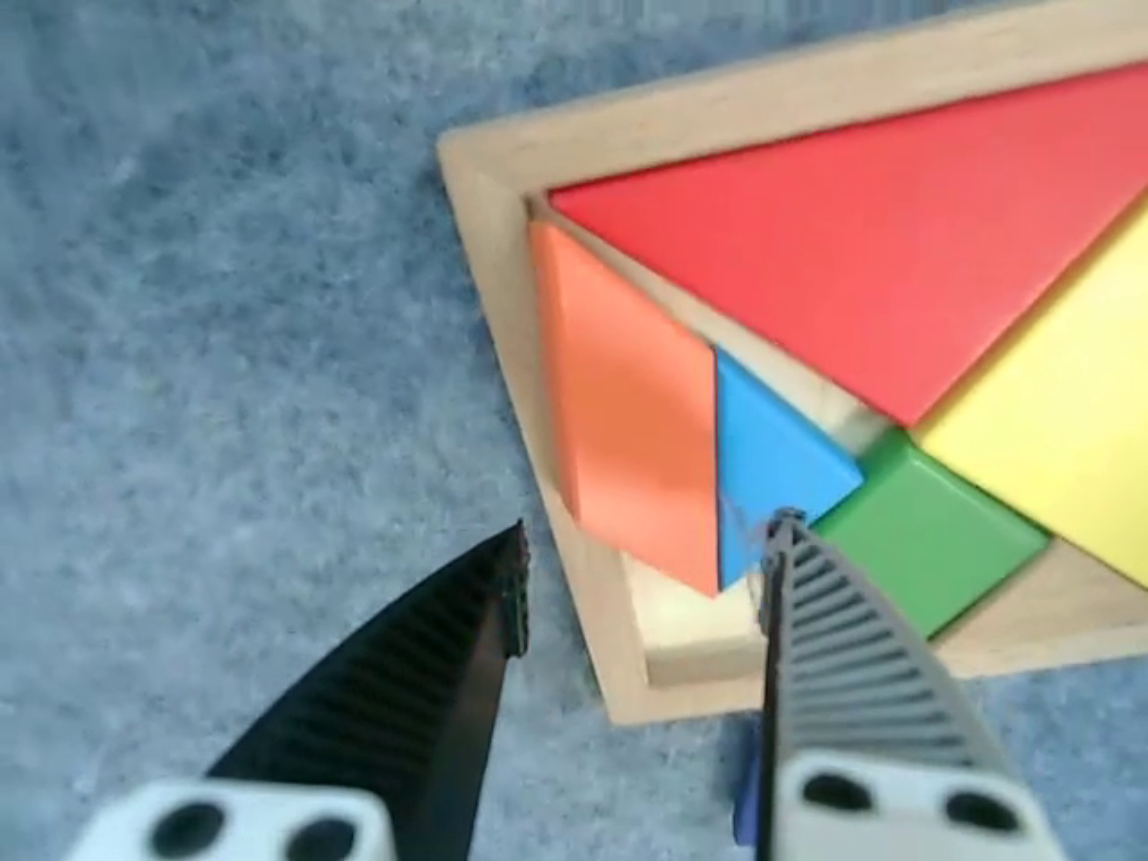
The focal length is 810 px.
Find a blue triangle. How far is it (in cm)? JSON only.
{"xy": [775, 456], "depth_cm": 13.3}
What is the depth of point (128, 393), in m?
0.142
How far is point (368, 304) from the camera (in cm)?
13.2
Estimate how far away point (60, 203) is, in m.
0.125
